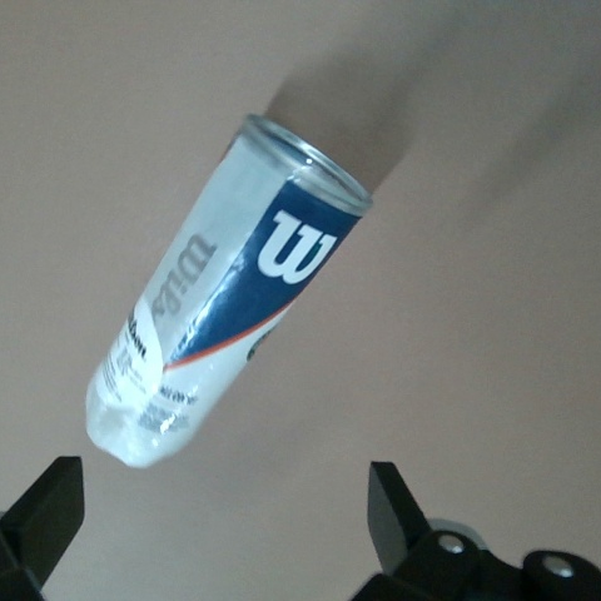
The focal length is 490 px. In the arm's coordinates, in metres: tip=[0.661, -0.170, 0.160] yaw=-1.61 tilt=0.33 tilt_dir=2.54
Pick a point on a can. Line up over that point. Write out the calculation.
Can: at (276, 207)
Where the gripper would land: (286, 310)
Error right in the image ≈ 0.005 m (as if seen from straight overhead; perspective puts the point's pixel left of the landing spot)
Error up in the image ≈ 0.080 m
Image right, in the arm's axes = (cos(yaw), sin(yaw)) = (cos(-1.61), sin(-1.61)) = (-0.039, -0.999)
Image up, in the arm's axes = (-sin(yaw), cos(yaw)) = (0.999, -0.039)
Move = error right × image right + error up × image up = 0.005 × (-0.039, -0.999) + 0.080 × (0.999, -0.039) = (0.080, -0.008) m
Target = tip + move = (0.661, -0.170) + (0.080, -0.008) = (0.741, -0.178) m
Distance to move = √(0.080² + (-0.008)²) = 0.080 m
Lined up before the move (within 0.02 m)? 0.080 ≥ 0.02, so no
